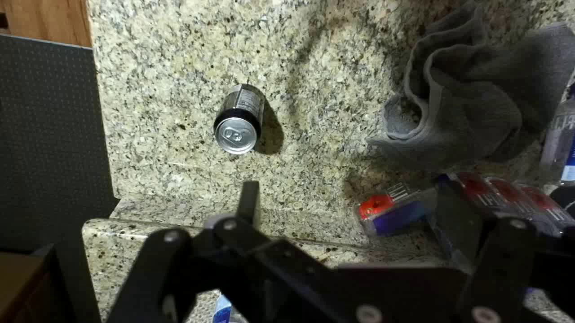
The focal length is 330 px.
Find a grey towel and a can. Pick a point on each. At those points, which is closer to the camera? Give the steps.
Grey towel: at (484, 89), depth: about 47.0 cm
Can: at (240, 113), depth: about 42.6 cm
Comparison: 42.6 < 47.0
Answer: can
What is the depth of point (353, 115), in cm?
55.3
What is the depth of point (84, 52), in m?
1.28
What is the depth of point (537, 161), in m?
0.61
